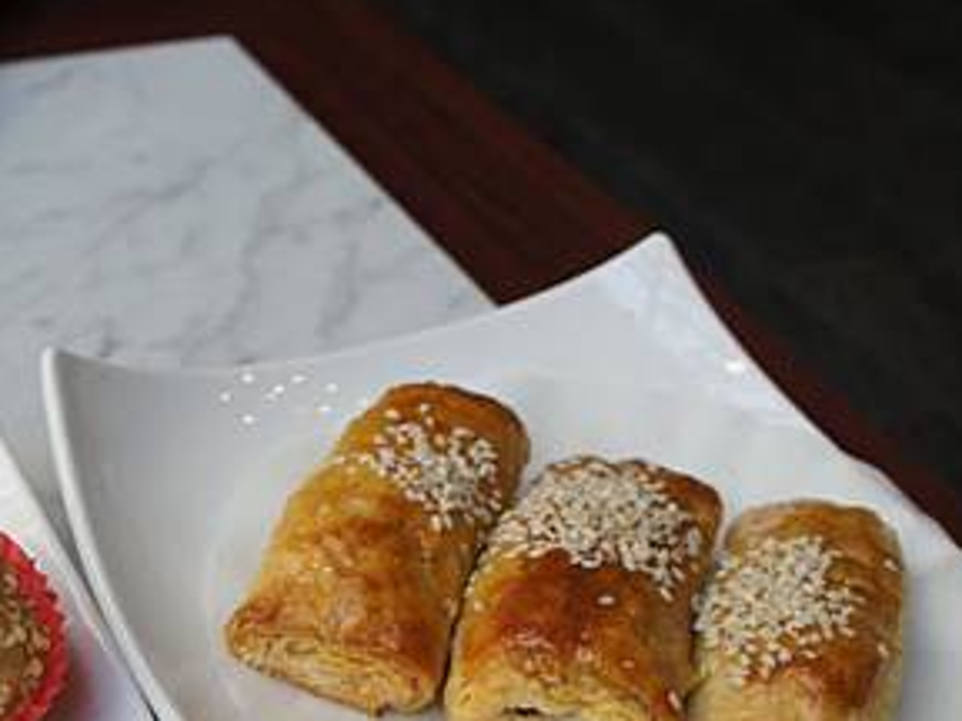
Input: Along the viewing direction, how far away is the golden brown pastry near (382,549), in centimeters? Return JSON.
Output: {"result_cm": 45.1}
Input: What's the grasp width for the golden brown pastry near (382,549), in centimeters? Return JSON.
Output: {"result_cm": 3.5}
